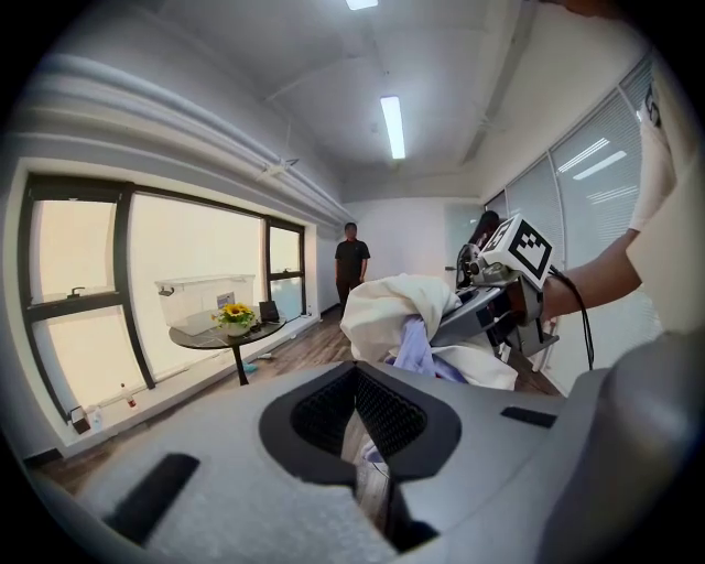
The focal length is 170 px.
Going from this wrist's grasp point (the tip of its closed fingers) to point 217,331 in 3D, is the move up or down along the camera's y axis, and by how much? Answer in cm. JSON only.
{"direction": "down", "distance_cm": 23.3}

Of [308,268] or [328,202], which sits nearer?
[328,202]

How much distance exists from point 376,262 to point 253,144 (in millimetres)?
2941

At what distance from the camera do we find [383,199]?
11.004ft

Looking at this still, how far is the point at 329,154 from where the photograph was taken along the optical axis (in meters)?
2.776

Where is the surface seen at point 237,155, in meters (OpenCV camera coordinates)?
(-0.952, -1.033, 1.007)

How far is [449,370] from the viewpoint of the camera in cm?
15.4

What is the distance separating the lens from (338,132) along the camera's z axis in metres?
2.164

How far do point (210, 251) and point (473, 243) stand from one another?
2.777 meters

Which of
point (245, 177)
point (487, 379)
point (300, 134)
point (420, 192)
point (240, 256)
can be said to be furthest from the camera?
point (420, 192)

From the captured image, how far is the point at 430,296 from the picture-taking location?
163 millimetres

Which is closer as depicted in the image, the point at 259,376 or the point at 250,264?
the point at 259,376

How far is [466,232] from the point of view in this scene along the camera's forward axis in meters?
2.882

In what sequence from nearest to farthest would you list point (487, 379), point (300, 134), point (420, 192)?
point (487, 379), point (300, 134), point (420, 192)

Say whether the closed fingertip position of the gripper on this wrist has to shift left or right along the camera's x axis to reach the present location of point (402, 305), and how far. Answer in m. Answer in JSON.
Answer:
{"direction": "right", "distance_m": 0.044}

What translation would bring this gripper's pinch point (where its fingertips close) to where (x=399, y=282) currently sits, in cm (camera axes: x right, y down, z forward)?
(4.2, -5.2, 6.7)

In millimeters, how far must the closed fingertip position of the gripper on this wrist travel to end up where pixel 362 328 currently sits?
66

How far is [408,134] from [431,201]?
1361mm

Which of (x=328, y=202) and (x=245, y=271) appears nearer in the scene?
(x=245, y=271)

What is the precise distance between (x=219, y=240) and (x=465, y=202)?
4.173 m

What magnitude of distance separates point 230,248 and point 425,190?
3608 millimetres

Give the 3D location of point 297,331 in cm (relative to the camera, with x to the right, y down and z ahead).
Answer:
(-86.6, 78.2, 247.6)

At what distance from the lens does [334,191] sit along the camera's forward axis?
10.927ft

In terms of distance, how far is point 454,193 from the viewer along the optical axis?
2.891 m

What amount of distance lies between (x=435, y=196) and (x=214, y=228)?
3765 millimetres

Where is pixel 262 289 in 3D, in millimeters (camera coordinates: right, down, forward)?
(-1288, 113, 2195)

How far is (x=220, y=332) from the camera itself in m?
0.774
